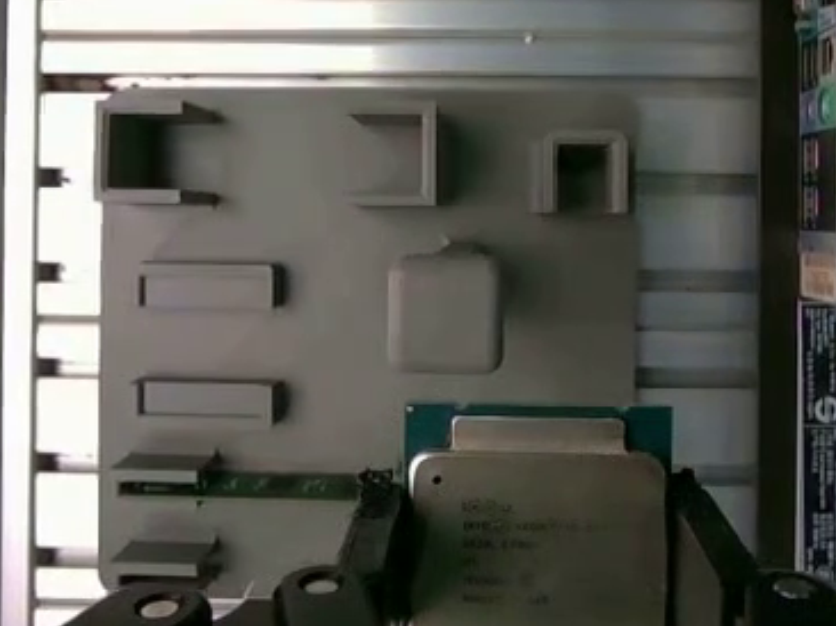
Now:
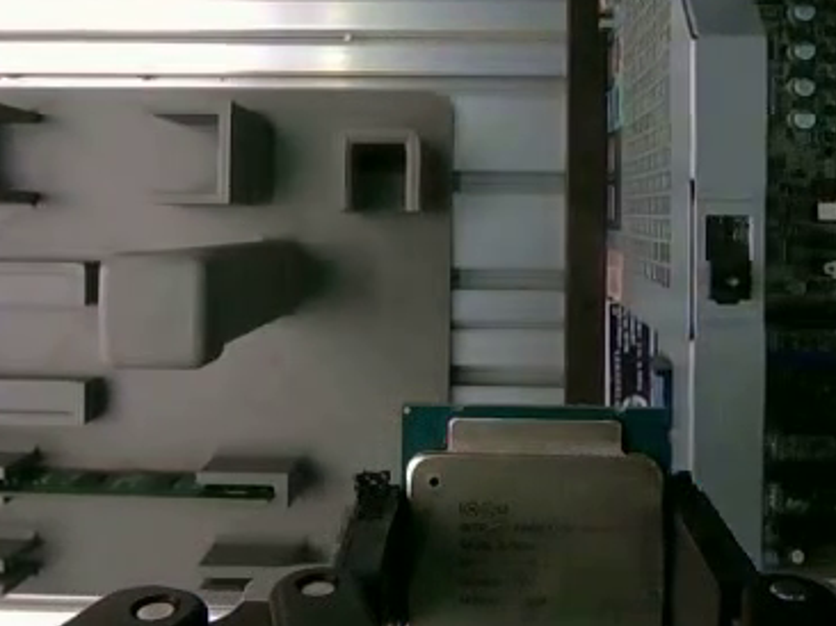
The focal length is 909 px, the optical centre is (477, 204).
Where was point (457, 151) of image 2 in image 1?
[641, 153]
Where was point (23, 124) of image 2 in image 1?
[198, 125]
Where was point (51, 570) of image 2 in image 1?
[232, 574]
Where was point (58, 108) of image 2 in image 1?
[238, 109]
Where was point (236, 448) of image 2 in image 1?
hidden
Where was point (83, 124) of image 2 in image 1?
[263, 125]
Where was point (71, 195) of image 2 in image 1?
[252, 196]
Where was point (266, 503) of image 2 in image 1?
hidden
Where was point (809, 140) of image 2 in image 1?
out of view
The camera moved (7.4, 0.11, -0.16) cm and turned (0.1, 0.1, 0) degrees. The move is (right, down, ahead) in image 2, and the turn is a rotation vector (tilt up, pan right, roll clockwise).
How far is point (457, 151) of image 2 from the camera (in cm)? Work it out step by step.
Same point in image 1: (641, 153)
Lens distortion: small
Without the rotation = (641, 153) rotated by (-0.1, -0.1, 0) degrees = (639, 155)
Shift in x = 639 - 457 = 182 px
Pixels from centre = 639 - 477 = 162 px
Depth = (focal length * move right - pixels from centre * move ahead) / shift = (909 * 7.4 - 162 * (-0.16)) / 182 = (6726.6 - (-25.92)) / 182 = 6752.52 / 182 = 37.1 cm
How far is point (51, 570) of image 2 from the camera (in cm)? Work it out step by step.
Same point in image 1: (232, 574)
Lens distortion: small
Without the rotation = (232, 574) rotated by (-0.1, -0.1, 0) degrees = (230, 576)
Shift in x = 230 - 51 = 179 px
Pixels from centre = 230 - 477 = -247 px
Depth = (focal length * move right - pixels from centre * move ahead) / shift = (909 * 7.4 - (-247) * (-0.16)) / 179 = (6726.6 - 39.52) / 179 = 6687.08 / 179 = 37.4 cm
